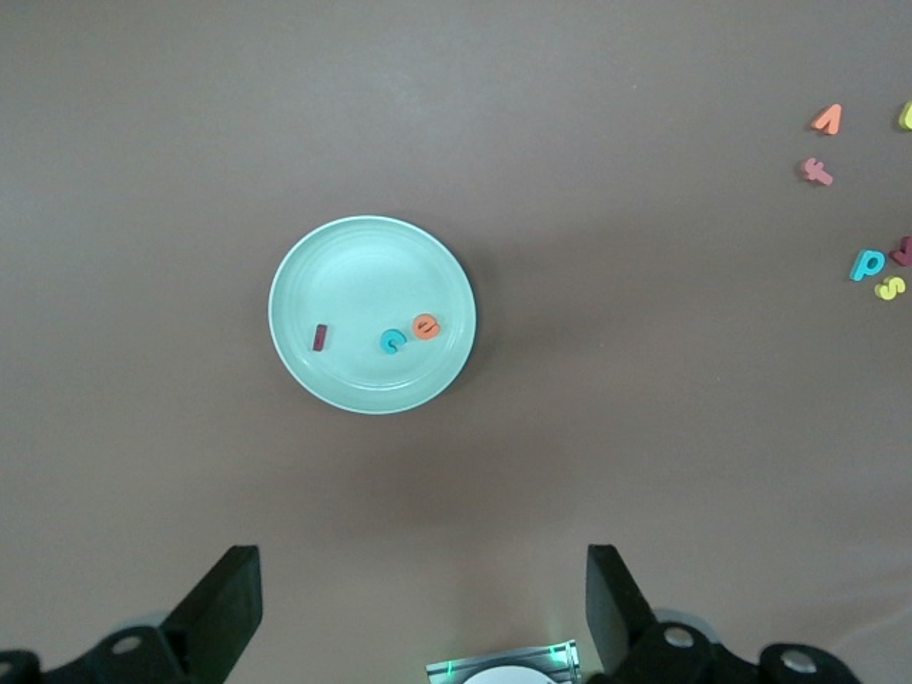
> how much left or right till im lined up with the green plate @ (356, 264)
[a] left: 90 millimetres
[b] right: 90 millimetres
a
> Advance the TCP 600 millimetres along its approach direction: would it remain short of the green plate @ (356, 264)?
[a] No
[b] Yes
a
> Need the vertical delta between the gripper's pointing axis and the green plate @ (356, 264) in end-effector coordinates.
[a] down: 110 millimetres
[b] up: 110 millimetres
b
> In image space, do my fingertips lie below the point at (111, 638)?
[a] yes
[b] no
b
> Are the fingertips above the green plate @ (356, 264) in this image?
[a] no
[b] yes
a
